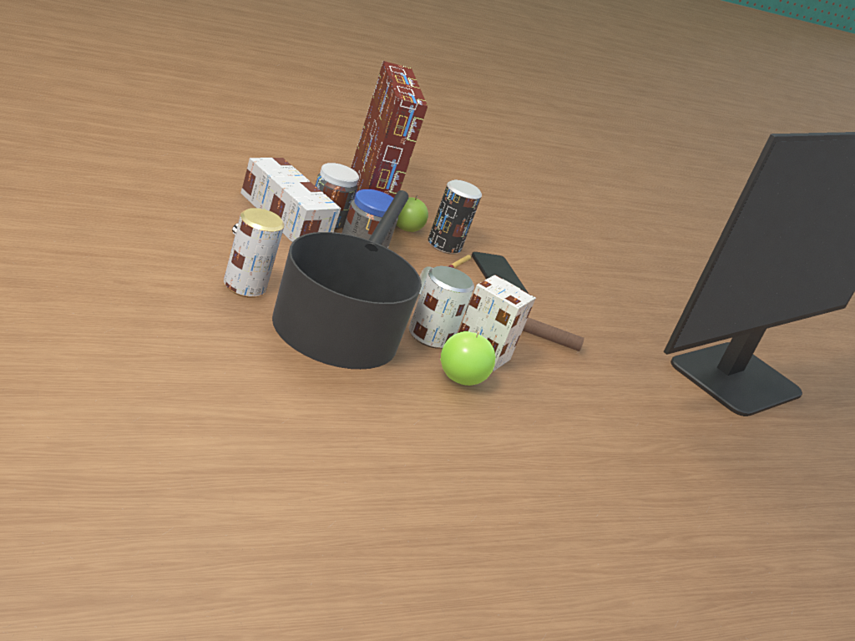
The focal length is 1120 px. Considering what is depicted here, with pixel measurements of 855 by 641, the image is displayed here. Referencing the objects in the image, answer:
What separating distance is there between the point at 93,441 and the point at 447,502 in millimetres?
436

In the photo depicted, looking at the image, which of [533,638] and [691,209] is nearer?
[533,638]

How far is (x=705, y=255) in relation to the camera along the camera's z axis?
245.7 cm

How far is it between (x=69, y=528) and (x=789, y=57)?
4.379 metres

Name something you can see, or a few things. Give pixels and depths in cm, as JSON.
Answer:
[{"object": "box", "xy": [498, 315], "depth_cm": 169.7}]

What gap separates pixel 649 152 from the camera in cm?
299.0

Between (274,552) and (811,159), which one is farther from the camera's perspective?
(811,159)

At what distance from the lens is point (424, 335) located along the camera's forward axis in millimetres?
1725

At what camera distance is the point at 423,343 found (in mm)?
1731

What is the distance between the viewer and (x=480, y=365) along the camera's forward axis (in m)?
1.630

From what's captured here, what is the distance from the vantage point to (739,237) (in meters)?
1.650

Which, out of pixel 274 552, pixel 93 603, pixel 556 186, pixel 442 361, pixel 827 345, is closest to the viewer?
pixel 93 603

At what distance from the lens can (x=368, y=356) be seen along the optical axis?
5.286 ft

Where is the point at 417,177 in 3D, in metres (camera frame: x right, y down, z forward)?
(-0.022, -0.296, 2.320)

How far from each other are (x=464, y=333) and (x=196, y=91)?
1006 mm

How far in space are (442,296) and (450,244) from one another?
35.9 cm

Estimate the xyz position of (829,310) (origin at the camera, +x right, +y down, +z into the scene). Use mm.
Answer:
(744, -19, 2077)

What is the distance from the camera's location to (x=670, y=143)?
3.131 meters
